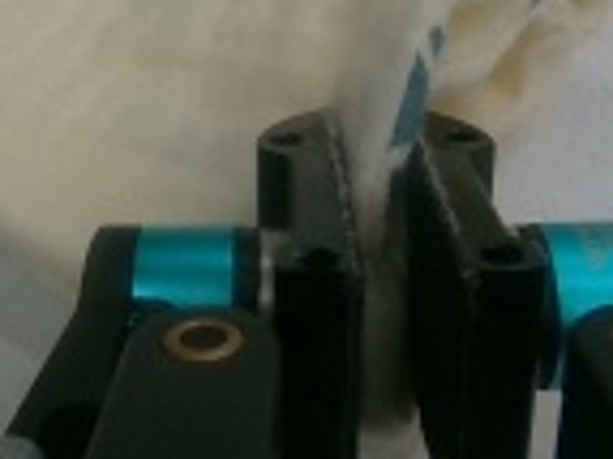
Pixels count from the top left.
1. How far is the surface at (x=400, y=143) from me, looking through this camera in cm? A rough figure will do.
~10 cm.
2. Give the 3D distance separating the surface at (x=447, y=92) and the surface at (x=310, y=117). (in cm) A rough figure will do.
~3 cm.
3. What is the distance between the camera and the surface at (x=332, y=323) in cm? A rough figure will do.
~8 cm.
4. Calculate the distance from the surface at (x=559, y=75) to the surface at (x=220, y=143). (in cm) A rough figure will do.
~6 cm.
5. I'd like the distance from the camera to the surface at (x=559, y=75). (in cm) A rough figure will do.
~14 cm.
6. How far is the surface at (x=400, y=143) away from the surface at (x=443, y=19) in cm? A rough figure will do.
~2 cm.
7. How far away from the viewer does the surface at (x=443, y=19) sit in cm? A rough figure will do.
~11 cm.
